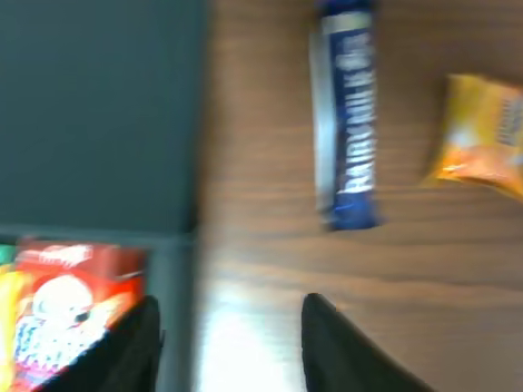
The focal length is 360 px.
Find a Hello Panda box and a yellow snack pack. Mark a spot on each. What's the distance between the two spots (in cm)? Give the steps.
Hello Panda box: at (81, 275), depth: about 21.3 cm
Yellow snack pack: at (497, 120), depth: about 21.1 cm
Difference across the image: about 26.2 cm
Depth difference = 21.3 - 21.1 = 0.2 cm
Distance = sqrt(difference across the image^2 + depth difference^2) = sqrt(26.2^2 + 0.2^2) = 26.2 cm
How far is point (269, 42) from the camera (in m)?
0.245
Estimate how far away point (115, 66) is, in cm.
21.8
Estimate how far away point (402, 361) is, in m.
0.253
